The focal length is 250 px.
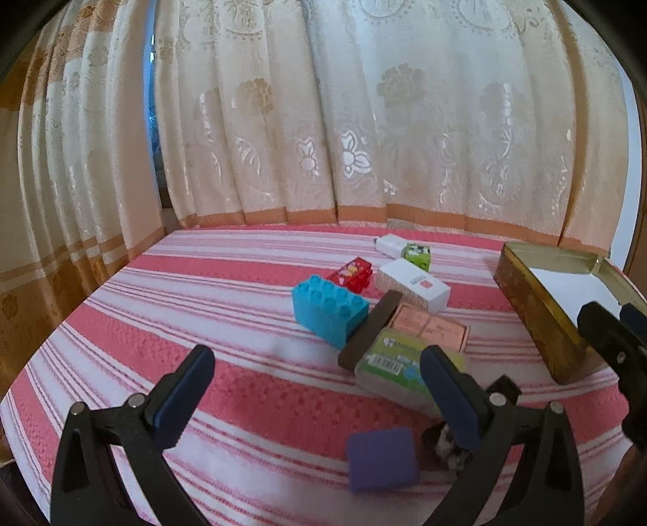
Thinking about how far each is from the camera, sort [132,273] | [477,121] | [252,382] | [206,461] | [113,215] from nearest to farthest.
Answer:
[206,461] → [252,382] → [477,121] → [132,273] → [113,215]

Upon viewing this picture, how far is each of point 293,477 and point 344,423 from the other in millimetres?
52

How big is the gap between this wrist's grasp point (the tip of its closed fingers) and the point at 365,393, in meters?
0.073

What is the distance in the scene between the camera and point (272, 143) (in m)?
0.395

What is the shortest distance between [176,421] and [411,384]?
0.446 ft

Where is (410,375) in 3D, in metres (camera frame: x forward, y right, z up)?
(0.147, 0.063, -0.066)

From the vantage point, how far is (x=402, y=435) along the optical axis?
0.385ft

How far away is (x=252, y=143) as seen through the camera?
0.398 meters

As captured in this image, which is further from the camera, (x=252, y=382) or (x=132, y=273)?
(x=132, y=273)

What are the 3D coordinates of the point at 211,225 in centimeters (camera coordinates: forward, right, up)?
(51.4, -23.5, 11.4)

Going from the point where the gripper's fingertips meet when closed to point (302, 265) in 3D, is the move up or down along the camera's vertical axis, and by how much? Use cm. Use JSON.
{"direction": "up", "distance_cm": 5.0}

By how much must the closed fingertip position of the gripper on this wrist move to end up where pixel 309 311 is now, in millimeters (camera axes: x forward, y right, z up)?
(84, -6, 4)

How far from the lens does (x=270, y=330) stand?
0.762 ft

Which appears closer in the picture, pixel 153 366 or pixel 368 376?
pixel 368 376

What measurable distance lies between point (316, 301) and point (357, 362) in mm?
64

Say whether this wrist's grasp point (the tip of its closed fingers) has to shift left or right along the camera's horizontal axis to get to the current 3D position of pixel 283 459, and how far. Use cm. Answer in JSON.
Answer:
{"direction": "left", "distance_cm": 2.1}

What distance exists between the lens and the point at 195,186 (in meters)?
0.459

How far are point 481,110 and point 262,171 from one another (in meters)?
0.419

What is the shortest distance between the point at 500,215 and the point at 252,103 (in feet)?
1.663

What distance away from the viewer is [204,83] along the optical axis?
1.069 feet

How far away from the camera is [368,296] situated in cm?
26.8

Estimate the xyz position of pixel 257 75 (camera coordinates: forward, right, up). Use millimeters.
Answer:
(329, -107, 364)

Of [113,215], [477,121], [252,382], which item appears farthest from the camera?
[113,215]

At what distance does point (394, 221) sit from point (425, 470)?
16.55 inches

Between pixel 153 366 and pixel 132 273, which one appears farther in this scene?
pixel 132 273

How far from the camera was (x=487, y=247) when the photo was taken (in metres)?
0.358

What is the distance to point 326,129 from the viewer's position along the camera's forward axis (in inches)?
13.85
